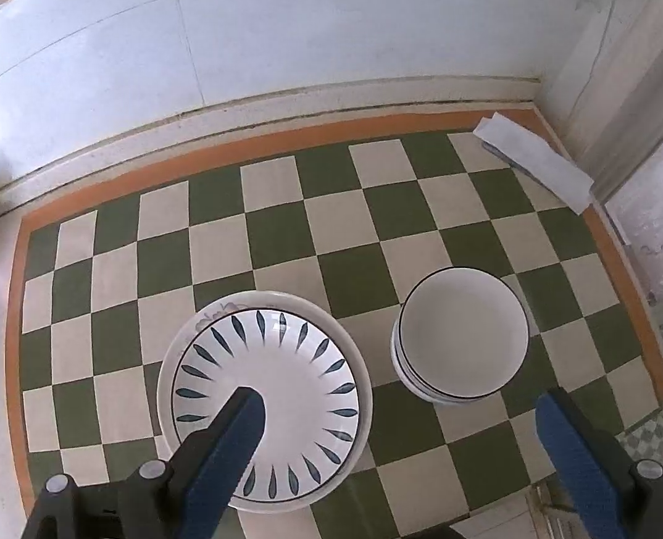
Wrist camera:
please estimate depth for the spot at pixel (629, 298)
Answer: 16.0 inches
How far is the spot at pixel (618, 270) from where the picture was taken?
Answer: 16.7 inches
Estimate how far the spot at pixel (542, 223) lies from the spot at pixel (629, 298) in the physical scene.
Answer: 6.6 inches
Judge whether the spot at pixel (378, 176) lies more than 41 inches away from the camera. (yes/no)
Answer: No
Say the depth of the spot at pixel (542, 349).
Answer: 15.0 inches
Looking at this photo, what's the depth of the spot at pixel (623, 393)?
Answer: 13.8 inches
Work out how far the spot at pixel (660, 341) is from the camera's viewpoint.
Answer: 14.8 inches
